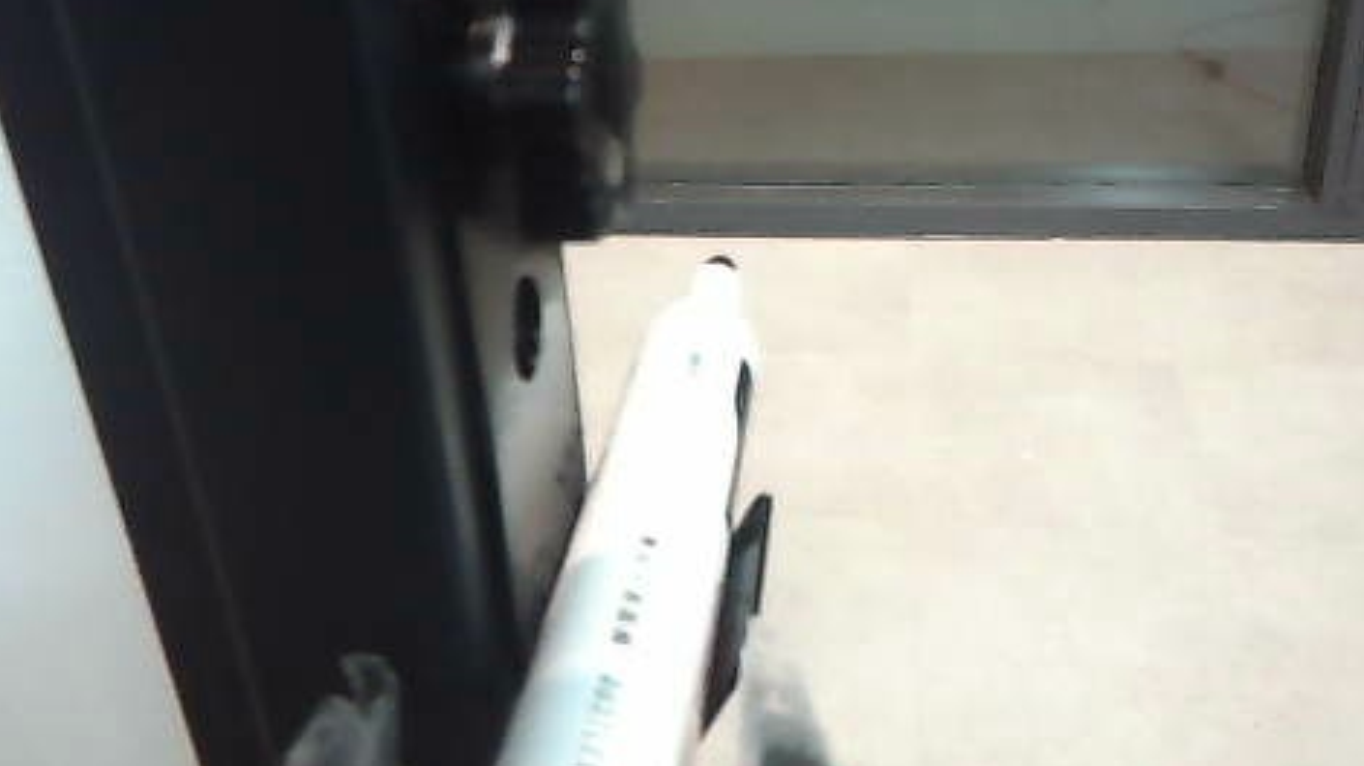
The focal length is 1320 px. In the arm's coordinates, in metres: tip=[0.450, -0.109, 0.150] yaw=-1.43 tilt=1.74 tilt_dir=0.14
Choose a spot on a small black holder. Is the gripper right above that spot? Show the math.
Small black holder: pixel (741, 587)
Going straight down, the gripper lands at: (568, 733)
Gap right in the picture ≈ 0.013 m
Gap up in the picture ≈ 0.022 m
Picture right, in the arm's axes = (cos(yaw), sin(yaw)) = (cos(-1.43), sin(-1.43)) = (0.140, -0.990)
Picture up, in the arm's axes = (-sin(yaw), cos(yaw)) = (0.990, 0.140)
Move = gap right · picture right + gap up · picture up = 0.013 · (0.140, -0.990) + 0.022 · (0.990, 0.140) = (0.024, -0.010) m
Target = tip + move = (0.450, -0.109) + (0.024, -0.010) = (0.474, -0.119) m
Length of the move = √(0.024² + (-0.010)²) = 0.026 m
Lined up (within 0.02 m)? 0.026 ≥ 0.02, so no
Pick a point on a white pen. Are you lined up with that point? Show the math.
White pen: pixel (628, 581)
Going straight down, the gripper lands at: (568, 733)
Gap right in the picture ≈ 0.003 m
Gap up in the picture ≈ 0.016 m
Picture right, in the arm's axes = (cos(yaw), sin(yaw)) = (cos(-1.43), sin(-1.43)) = (0.140, -0.990)
Picture up, in the arm's axes = (-sin(yaw), cos(yaw)) = (0.990, 0.140)
Move = gap right · picture right + gap up · picture up = 0.003 · (0.140, -0.990) + 0.016 · (0.990, 0.140) = (0.016, -0.001) m
Target = tip + move = (0.450, -0.109) + (0.016, -0.001) = (0.466, -0.110) m
Length of the move = √(0.016² + (-0.001)²) = 0.016 m
Lined up (within 0.02 m)? 0.016 < 0.02, so yes
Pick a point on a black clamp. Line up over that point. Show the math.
Black clamp: pixel (535, 73)
Going straight down, the gripper lands at: (568, 733)
Gap right in the picture ≈ 0.000 m
Gap up in the picture ≈ 0.011 m
Picture right, in the arm's axes = (cos(yaw), sin(yaw)) = (cos(-1.43), sin(-1.43)) = (0.140, -0.990)
Picture up, in the arm's axes = (-sin(yaw), cos(yaw)) = (0.990, 0.140)
Move = gap right · picture right + gap up · picture up = 0.000 · (0.140, -0.990) + 0.011 · (0.990, 0.140) = (0.011, 0.002) m
Target = tip + move = (0.450, -0.109) + (0.011, 0.002) = (0.461, -0.107) m
Length of the move = √(0.011² + 0.002²) = 0.011 m
Already lined up (within 0.02 m)? 0.011 < 0.02, so yes
